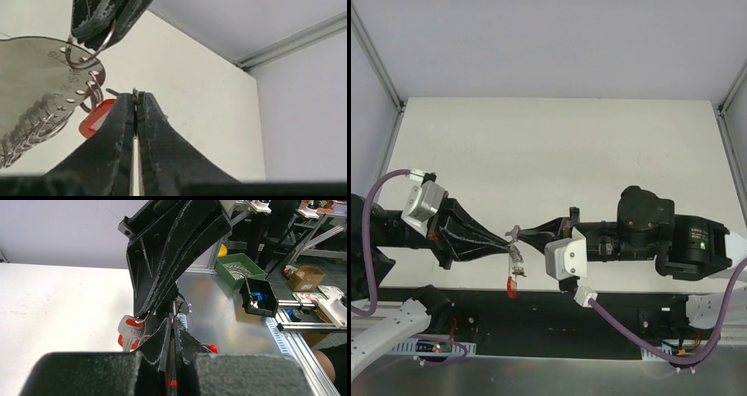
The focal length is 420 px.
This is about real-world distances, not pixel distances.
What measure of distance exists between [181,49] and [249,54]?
0.253 metres

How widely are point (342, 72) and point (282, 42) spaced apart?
0.528 feet

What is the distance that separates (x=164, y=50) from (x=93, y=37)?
2.327ft

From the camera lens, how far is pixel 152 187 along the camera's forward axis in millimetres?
75

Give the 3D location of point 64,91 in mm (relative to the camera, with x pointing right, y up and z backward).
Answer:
(-45, 3, -168)

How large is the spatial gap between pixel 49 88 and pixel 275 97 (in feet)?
2.952

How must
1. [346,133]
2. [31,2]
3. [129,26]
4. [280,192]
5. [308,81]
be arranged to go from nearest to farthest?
1. [280,192]
2. [129,26]
3. [31,2]
4. [346,133]
5. [308,81]

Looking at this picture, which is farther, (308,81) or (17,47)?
(308,81)

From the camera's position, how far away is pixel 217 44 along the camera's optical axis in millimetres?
1027

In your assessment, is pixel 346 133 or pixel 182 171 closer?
pixel 182 171

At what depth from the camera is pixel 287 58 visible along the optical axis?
102.7 centimetres

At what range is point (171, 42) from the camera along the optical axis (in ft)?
2.860

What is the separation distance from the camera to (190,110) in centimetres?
84.7

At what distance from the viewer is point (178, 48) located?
34.66 inches

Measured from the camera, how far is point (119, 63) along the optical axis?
0.737 metres

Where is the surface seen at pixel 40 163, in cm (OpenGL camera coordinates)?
(-18.3, -8.9, -56.7)

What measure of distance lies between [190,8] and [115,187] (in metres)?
0.866

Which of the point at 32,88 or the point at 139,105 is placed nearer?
the point at 139,105

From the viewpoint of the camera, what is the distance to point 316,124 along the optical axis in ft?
3.011

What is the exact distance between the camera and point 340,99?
89.4cm

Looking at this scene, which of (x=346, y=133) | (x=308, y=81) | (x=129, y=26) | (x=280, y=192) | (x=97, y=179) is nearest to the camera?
(x=280, y=192)

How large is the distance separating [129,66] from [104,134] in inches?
25.81

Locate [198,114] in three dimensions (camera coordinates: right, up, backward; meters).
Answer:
(0.049, -0.032, -0.860)
